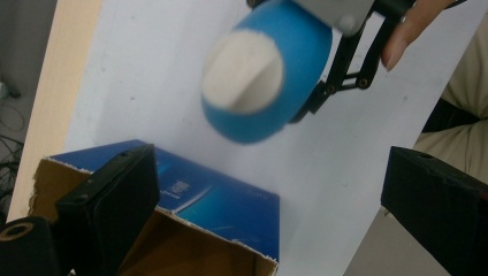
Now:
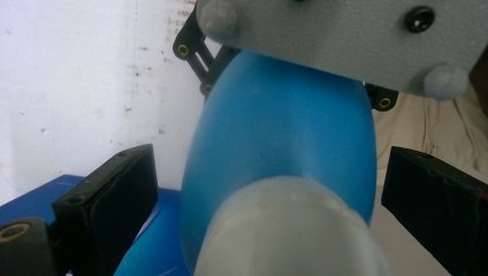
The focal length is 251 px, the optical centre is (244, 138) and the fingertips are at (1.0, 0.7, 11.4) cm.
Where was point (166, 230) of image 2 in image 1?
[219, 200]
